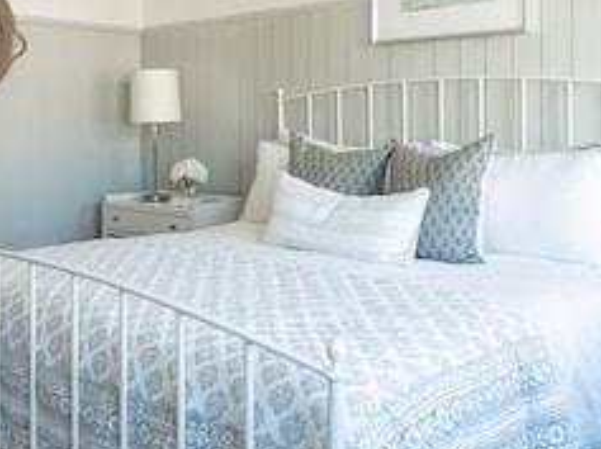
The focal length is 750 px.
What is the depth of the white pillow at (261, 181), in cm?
343.6
